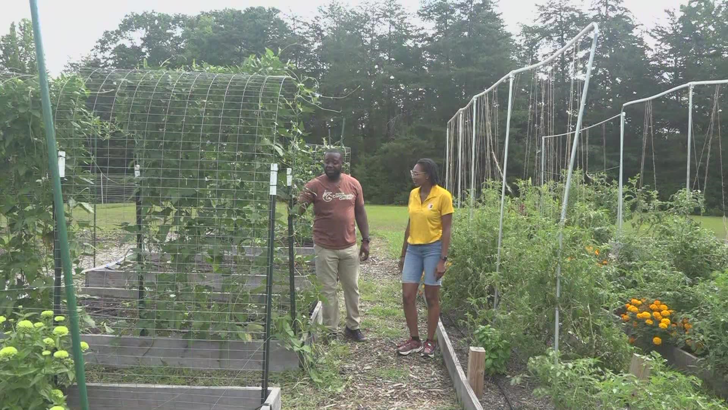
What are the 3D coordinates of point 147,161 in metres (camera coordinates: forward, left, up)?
(3.60, 1.56, 0.31)

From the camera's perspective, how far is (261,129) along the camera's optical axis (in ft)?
12.0

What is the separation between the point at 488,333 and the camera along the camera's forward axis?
3.76 m

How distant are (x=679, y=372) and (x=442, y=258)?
6.14 feet

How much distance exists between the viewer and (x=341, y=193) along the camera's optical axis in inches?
176

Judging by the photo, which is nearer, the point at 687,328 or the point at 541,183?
the point at 687,328

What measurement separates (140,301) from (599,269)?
3.31 meters

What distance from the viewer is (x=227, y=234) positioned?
3.60 metres

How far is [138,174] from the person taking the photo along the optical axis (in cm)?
362

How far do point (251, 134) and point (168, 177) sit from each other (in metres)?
0.67

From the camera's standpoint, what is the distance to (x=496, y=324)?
3963 millimetres

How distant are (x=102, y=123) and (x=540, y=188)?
4.10 m

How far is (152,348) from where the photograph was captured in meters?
3.66

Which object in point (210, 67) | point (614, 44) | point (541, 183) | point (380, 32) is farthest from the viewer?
point (380, 32)

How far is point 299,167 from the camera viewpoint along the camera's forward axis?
17.8 feet

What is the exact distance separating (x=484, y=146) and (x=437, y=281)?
12.4 feet

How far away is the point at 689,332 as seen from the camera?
11.5ft

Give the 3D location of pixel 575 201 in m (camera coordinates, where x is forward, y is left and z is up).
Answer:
(7.41, -3.15, 0.05)

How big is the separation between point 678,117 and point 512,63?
413 inches

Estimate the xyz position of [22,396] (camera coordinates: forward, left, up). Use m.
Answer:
(2.36, 1.62, -0.90)

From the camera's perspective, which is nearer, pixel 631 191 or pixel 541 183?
pixel 541 183

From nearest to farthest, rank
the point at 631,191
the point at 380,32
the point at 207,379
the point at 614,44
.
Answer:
the point at 207,379, the point at 631,191, the point at 614,44, the point at 380,32

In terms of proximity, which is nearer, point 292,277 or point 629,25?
point 292,277
